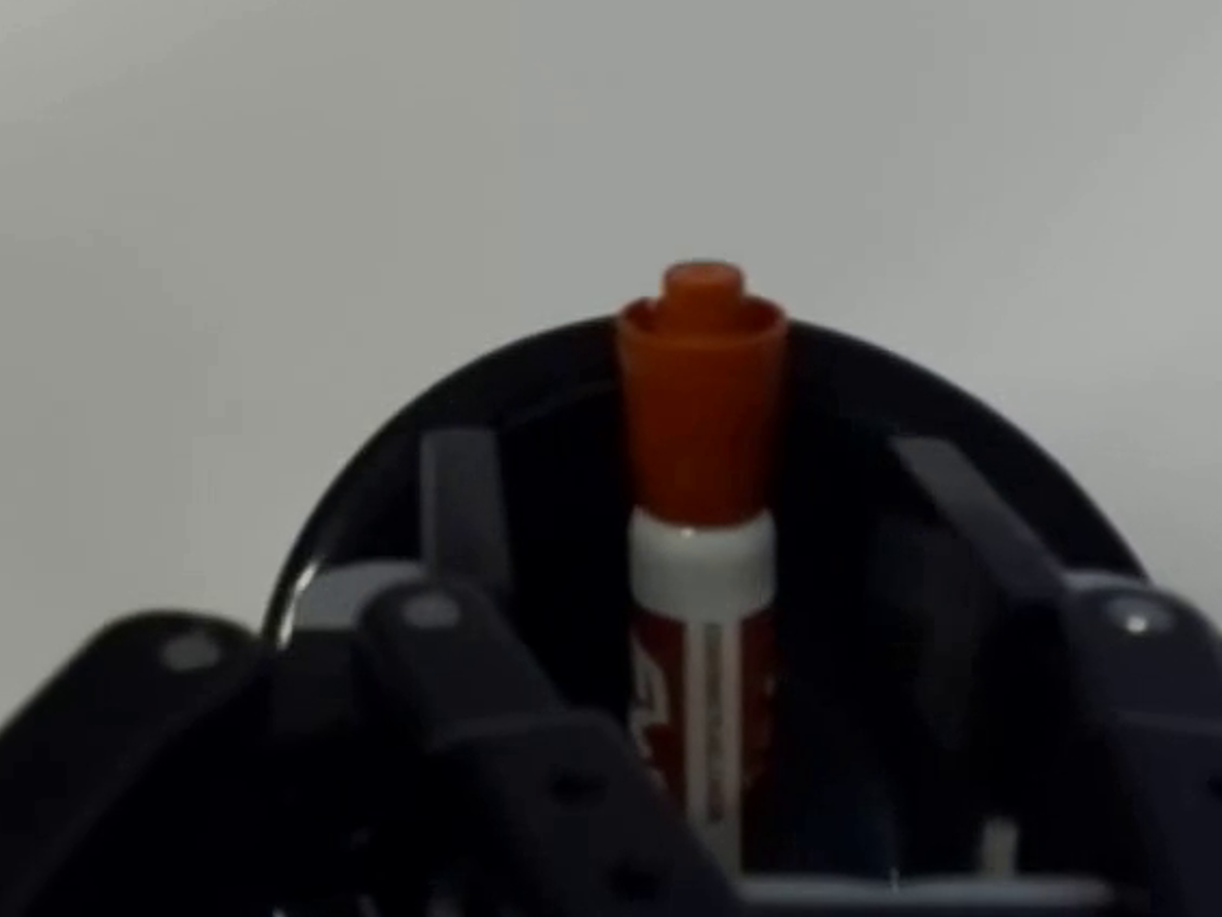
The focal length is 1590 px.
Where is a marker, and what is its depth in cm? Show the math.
Location: (701, 334)
Edges: (630, 566), (773, 566)
Span in the image = 773 − 630 = 143 px
Physical span ≈ 1.5 cm
Depth = focal length × physical span / span in the image = 1590 × 1.5 / 143 = 16.7 cm
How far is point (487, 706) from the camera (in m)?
0.109
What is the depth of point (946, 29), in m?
0.322
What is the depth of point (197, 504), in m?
0.279
